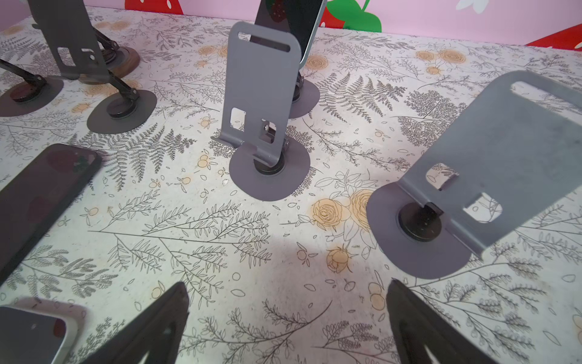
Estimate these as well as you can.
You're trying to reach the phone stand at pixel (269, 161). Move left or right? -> I'd say left.
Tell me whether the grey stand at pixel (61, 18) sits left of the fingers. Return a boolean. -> true
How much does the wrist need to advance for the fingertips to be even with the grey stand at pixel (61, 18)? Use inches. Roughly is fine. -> 7 inches ahead.
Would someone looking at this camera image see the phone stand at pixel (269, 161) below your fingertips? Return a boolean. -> False.
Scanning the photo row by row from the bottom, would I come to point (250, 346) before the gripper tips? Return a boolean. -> True.
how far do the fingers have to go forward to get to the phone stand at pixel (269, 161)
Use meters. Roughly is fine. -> 0.09 meters forward.
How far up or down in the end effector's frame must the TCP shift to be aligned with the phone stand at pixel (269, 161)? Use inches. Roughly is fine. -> Move 1 inch up.
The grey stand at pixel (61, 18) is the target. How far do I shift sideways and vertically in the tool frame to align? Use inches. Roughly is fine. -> It's 9 inches left and 5 inches up.
